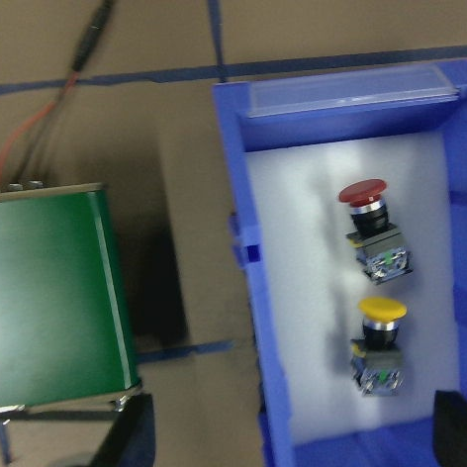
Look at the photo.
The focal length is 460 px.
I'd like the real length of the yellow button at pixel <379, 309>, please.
39 mm
